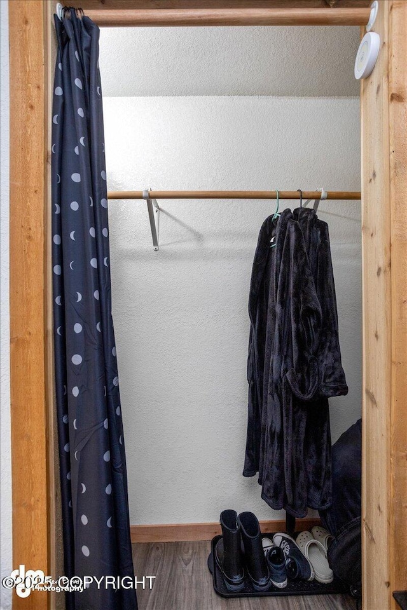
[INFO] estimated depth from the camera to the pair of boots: 4.6 feet.
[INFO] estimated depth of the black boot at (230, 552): 4.6 feet.
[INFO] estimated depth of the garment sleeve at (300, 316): 4.2 feet.
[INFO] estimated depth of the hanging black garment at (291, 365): 4.2 feet.
